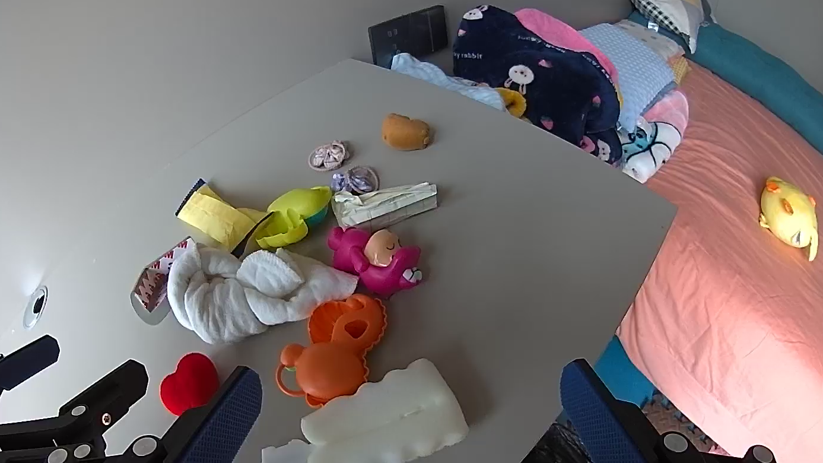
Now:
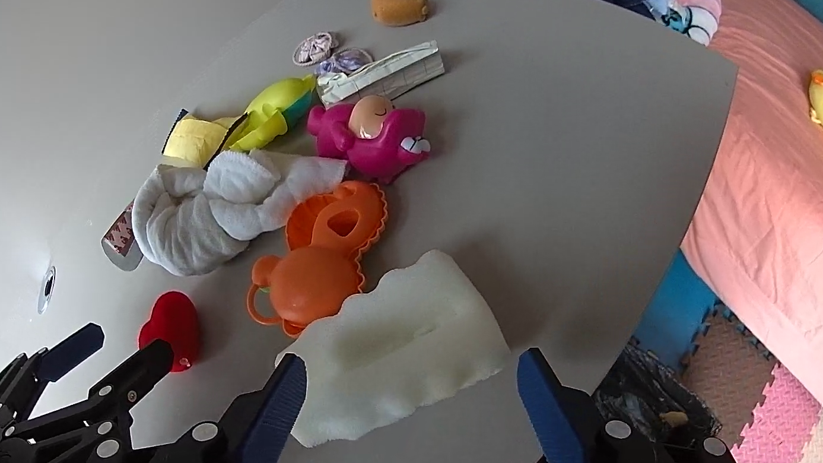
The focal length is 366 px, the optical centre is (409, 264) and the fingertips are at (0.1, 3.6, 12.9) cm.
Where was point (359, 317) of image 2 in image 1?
[368, 398]
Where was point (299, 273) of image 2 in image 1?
[321, 361]
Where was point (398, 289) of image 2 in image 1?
[396, 383]
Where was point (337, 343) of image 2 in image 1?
[351, 414]
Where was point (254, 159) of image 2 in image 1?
[284, 261]
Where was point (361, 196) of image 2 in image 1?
[369, 309]
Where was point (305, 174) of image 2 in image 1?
[326, 284]
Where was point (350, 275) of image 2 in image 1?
[359, 367]
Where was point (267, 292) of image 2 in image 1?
[293, 372]
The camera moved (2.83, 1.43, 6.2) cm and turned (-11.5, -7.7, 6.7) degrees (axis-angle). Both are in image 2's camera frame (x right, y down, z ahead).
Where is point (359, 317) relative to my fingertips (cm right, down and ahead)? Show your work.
In image 1: (368, 398)
Lens distortion: small
Corrected for the turn = (368, 398) rotated by (11.5, 7.7, -6.7) degrees = (429, 320)
Disparity in x = 429 - 359 = 70 px
Pixels from centre = 429 - 409 = 20 px
Depth = (focal length * move right - pixels from centre * move ahead) / disparity = (366 * 2.83 - 20 * 6.2) / 70 = (1035.78 - 124) / 70 = 911.78 / 70 = 13.0 cm
Right of the camera = (x - centre x) * depth / focal length = (359 - 409) * 13.0 / 366 = -1.8 cm
Down from the camera = (y - centre y) * depth / focal length = (317 - 264) * 13.0 / 366 = 1.9 cm
Offset = (right, down, depth) - fingertips = (-1.8, 1.9, 13.0) - (0.1, 3.6, 12.9) = (-1.9, -1.7, 0.1) cm
Would closing now pinch that exact spot? maybe
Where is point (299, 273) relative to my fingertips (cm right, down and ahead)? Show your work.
In image 1: (321, 361)
Lens distortion: small
Corrected for the turn = (321, 361) rotated by (11.5, 7.7, -6.7) degrees = (381, 290)
Disparity in x = 381 - 299 = 82 px
Pixels from centre = 381 - 409 = -28 px
Depth = (focal length * move right - pixels from centre * move ahead) / disparity = (366 * 2.83 - (-28) * 6.2) / 82 = (1035.78 - (-173.6)) / 82 = 1209.38 / 82 = 14.7 cm
Right of the camera: about -4.6 cm
Down from the camera: about 0.4 cm
Offset = (right, down, depth) - fingertips = (-4.6, 0.4, 14.7) - (0.1, 3.6, 12.9) = (-4.7, -3.2, 1.8) cm
Would closing now pinch that exact spot? no
